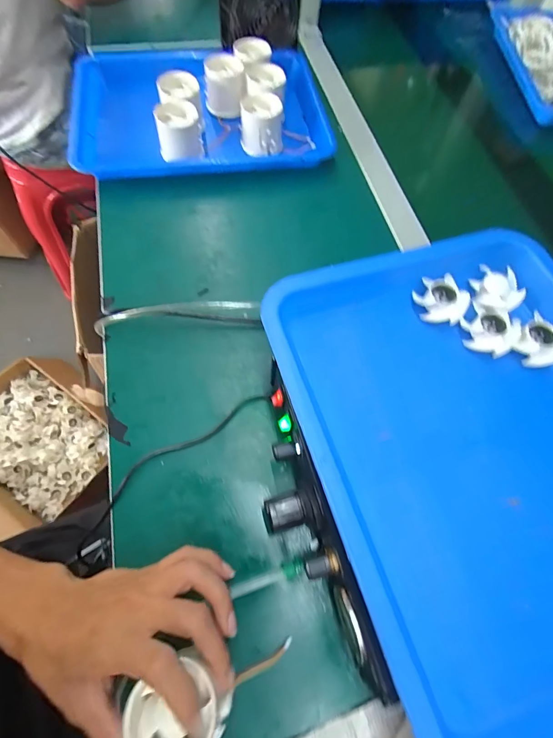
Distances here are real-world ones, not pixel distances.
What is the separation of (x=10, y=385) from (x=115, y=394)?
881 mm

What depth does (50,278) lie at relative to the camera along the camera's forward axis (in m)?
1.26

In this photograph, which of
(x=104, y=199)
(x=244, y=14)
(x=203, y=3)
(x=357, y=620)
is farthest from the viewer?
(x=203, y=3)

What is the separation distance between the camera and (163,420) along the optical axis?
1.110 ft

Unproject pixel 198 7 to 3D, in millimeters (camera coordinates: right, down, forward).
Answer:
(-155, -713, 721)

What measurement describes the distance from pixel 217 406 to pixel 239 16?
1.863 feet

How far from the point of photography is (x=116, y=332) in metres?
0.37

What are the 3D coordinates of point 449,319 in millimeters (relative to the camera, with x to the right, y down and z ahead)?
(148, -42, 311)

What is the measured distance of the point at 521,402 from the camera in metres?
0.30

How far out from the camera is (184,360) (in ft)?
1.20

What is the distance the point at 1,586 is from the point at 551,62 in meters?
0.97

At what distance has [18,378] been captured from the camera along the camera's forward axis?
103.3 cm

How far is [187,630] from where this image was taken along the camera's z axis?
22.5 centimetres

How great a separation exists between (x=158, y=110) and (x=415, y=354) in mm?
432

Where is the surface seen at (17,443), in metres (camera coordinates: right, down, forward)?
(-0.671, 0.193, 0.943)

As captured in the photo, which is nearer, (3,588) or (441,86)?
(3,588)

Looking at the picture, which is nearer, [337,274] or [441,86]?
[337,274]

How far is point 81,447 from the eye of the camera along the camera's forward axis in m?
0.98

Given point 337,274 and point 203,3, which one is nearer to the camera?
point 337,274

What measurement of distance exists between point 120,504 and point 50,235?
1.05 m

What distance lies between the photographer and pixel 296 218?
47.0cm

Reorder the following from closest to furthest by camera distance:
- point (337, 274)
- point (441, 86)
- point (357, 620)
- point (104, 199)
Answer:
point (357, 620) → point (337, 274) → point (104, 199) → point (441, 86)

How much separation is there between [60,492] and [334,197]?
3.180 feet
